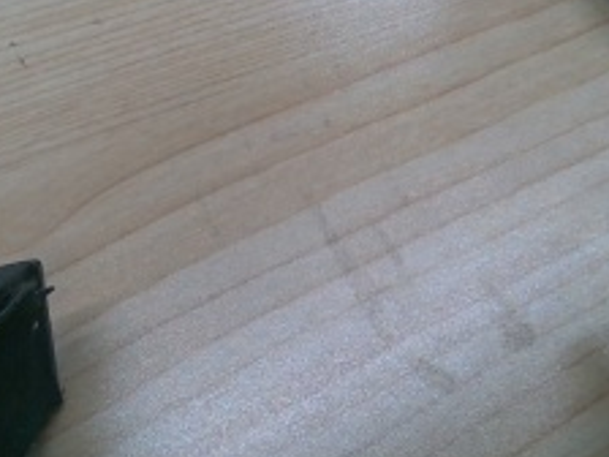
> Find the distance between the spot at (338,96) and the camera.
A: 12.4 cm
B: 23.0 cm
A
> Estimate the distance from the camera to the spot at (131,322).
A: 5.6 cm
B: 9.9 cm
B
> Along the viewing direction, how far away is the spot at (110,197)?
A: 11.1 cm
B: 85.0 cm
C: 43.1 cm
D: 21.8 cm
A
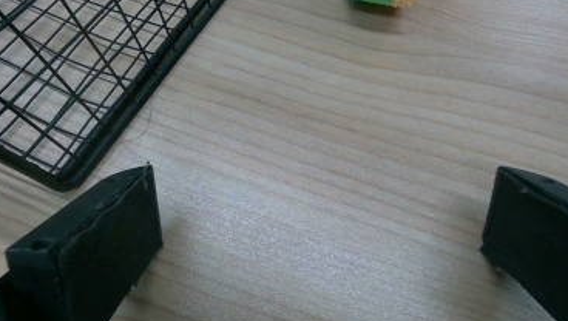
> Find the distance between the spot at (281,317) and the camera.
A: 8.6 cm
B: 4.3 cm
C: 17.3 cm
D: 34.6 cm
A
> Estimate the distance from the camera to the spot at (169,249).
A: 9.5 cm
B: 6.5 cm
A
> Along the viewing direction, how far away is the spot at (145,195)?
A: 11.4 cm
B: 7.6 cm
B
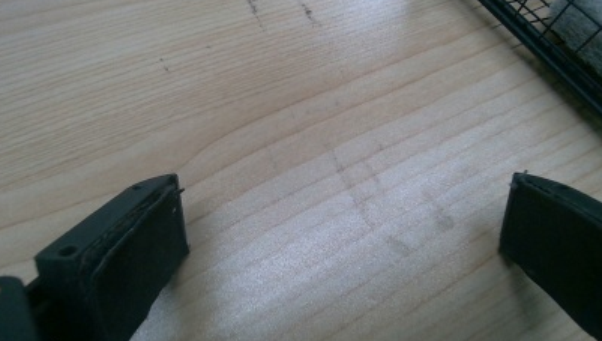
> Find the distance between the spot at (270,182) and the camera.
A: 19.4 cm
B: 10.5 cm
B
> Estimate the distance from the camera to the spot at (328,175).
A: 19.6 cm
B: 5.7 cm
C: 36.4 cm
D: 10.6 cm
D
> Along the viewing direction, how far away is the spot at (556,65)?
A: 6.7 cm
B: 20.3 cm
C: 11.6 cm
C
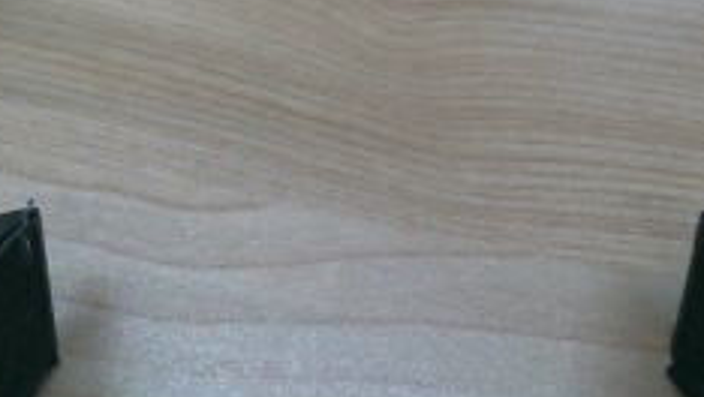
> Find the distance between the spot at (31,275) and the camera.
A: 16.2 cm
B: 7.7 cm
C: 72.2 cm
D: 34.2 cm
B
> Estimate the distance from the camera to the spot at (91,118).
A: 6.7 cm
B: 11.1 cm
B
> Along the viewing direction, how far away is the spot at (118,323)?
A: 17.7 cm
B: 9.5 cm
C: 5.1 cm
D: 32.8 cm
B
